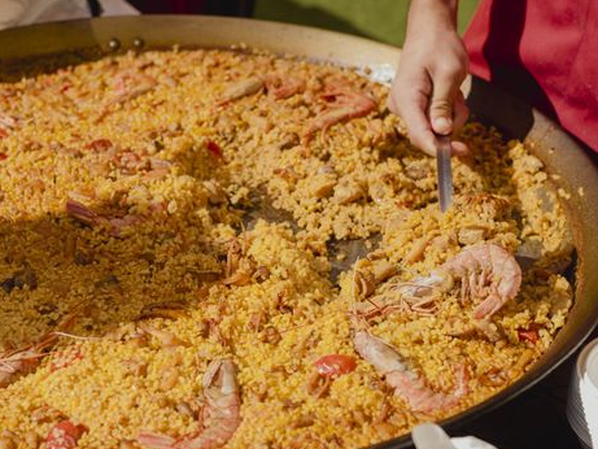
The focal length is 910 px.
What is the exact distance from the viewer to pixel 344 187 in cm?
199

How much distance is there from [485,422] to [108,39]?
4.89 ft

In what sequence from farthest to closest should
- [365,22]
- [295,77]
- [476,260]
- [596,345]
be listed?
[365,22]
[295,77]
[476,260]
[596,345]

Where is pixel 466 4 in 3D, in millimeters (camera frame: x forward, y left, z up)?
(5322, -990, 1300)

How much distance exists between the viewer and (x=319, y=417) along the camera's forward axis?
4.80 feet

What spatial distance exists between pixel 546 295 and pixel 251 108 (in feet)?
2.94

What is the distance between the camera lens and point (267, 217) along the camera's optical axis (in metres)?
1.97

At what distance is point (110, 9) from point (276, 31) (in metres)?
0.58

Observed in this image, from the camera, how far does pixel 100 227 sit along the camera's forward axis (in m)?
1.84

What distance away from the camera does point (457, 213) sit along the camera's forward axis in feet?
6.24

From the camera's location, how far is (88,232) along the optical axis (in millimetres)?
1832

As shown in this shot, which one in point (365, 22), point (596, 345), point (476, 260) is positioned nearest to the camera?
point (596, 345)

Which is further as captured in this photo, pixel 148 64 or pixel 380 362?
pixel 148 64

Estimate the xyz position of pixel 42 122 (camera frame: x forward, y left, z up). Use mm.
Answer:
(2192, 624, 247)

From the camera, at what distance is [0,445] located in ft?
4.60

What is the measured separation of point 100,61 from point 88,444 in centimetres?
130

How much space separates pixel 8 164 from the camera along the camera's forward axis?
2.01 m

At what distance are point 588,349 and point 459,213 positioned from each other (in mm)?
528

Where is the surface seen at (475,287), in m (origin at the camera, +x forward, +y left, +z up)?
(1.70, -0.33, -0.12)

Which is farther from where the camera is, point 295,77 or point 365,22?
point 365,22

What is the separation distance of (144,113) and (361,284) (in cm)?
81

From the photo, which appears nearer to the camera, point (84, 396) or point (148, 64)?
point (84, 396)

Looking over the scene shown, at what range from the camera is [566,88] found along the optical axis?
2.17 m
